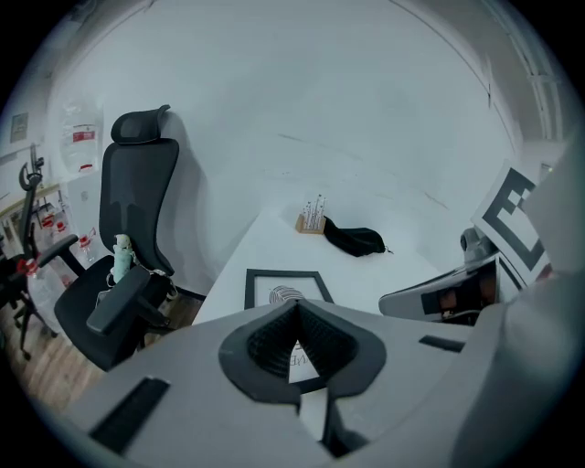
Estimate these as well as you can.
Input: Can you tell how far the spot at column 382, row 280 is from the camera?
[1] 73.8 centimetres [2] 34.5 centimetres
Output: 2
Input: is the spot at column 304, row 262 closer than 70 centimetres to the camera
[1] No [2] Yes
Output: 2
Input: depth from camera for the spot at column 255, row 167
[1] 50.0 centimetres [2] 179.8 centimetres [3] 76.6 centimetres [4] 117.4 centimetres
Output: 1
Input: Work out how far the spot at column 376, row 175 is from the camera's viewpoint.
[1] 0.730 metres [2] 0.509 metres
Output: 2
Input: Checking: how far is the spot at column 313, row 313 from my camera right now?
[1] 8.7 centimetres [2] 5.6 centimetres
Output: 1
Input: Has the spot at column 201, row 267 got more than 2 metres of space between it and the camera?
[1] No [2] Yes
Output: 1
